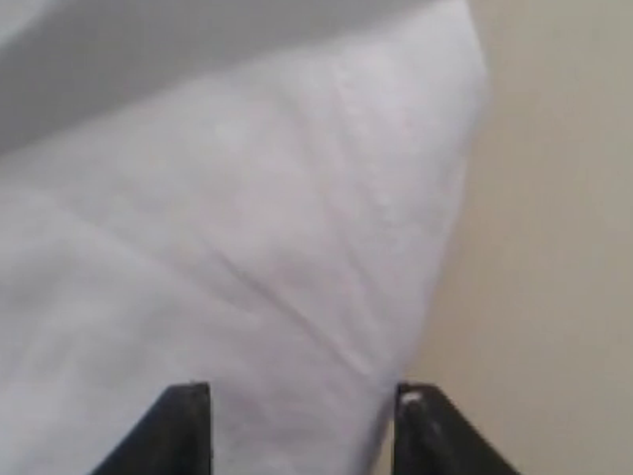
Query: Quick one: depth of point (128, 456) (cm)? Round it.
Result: 9 cm
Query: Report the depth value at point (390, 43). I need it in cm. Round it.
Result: 12 cm
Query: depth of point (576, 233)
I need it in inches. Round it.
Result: 5 in
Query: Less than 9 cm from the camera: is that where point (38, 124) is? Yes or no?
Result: No
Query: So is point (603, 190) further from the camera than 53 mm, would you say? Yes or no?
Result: Yes
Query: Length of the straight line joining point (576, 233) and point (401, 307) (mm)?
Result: 30 mm
